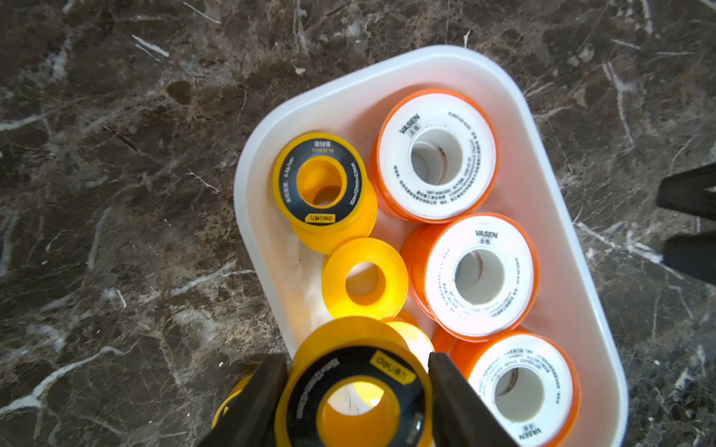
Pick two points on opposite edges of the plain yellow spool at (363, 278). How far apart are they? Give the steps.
Real size: about 5.7 cm
Opposite edges: (321, 278), (407, 278)
Size in pixels = 407 - 321 = 86 px
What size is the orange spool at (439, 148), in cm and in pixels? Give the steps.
Real size: about 7.4 cm
Opposite edges: (412, 221), (461, 93)
Size in pixels = sqrt((461 - 412)^2 + (221 - 93)^2) = 137 px
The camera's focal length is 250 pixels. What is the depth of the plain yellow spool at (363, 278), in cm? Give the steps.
Depth = focal length * real size / size in pixels = 250 * 5.7 / 86 = 16.6 cm
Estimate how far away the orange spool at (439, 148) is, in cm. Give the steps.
Depth = focal length * real size / size in pixels = 250 * 7.4 / 137 = 13.5 cm
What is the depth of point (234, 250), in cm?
18.2
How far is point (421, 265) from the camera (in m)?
0.15
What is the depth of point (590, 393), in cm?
15.4
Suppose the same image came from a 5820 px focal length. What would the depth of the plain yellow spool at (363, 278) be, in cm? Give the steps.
Depth = focal length * real size / size in pixels = 5820 * 5.7 / 86 = 385.7 cm
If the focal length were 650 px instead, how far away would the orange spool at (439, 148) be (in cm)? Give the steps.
Depth = focal length * real size / size in pixels = 650 * 7.4 / 137 = 35.1 cm
